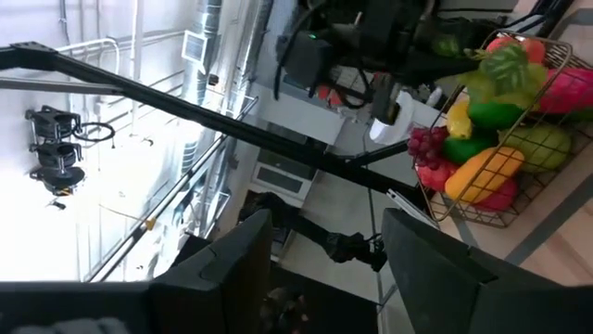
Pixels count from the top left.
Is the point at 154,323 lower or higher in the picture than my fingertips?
lower
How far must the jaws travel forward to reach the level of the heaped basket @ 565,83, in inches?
approx. 11.6in
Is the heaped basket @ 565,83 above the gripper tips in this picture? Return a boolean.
true
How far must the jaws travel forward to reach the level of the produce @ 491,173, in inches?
approx. 11.8in
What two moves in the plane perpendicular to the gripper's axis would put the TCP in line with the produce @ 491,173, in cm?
26.5cm to the right, then 9.9cm down
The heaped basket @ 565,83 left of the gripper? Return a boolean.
false
